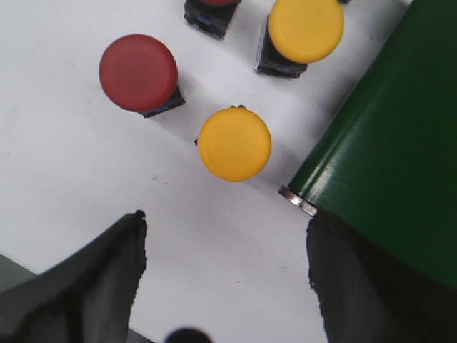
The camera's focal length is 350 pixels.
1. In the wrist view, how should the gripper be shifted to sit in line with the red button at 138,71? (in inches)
1.7 in to the left, 2.0 in up
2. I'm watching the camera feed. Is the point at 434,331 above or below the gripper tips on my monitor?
below
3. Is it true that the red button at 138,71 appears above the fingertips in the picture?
yes
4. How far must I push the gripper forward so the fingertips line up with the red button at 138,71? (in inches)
3.2 in
